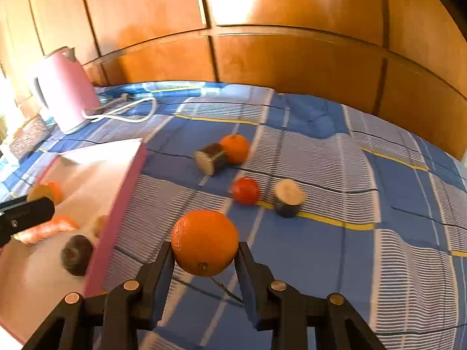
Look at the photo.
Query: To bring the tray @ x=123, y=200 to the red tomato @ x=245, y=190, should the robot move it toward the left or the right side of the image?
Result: Right.
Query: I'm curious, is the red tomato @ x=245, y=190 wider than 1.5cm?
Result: Yes.
